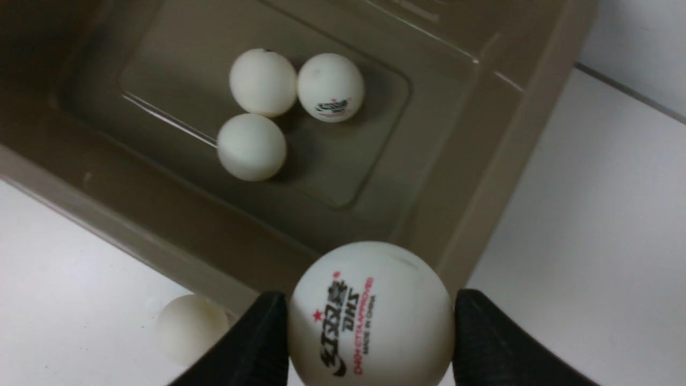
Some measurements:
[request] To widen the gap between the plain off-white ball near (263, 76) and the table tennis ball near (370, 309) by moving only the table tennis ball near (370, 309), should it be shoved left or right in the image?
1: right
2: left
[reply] 1
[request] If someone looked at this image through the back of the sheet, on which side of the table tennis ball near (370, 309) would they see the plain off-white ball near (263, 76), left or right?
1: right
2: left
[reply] 1
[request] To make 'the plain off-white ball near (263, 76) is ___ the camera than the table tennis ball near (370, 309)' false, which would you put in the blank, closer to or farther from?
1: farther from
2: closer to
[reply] 2
